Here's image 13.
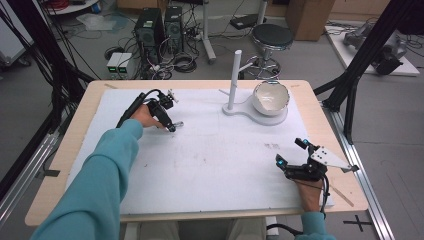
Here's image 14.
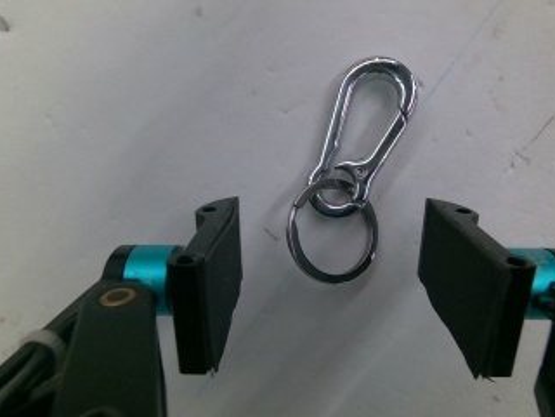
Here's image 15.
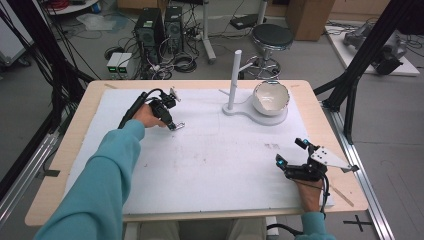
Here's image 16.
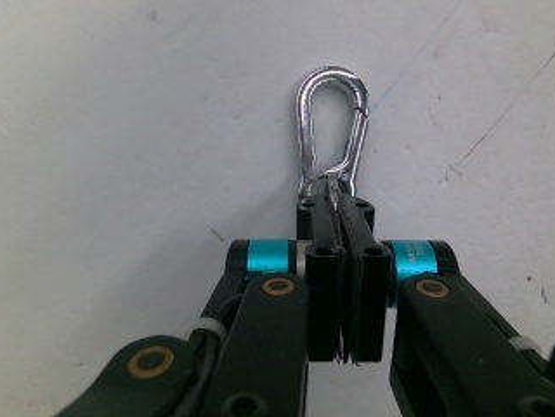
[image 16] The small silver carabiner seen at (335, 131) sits 11.9 cm from the camera.
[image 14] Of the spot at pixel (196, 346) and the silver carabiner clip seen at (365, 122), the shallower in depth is the spot at pixel (196, 346).
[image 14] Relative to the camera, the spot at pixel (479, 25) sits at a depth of 11.1 cm.
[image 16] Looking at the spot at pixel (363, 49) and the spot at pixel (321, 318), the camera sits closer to the spot at pixel (321, 318).
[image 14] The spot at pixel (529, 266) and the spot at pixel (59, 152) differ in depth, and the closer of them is the spot at pixel (529, 266).
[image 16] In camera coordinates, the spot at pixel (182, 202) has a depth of 11.6 cm.
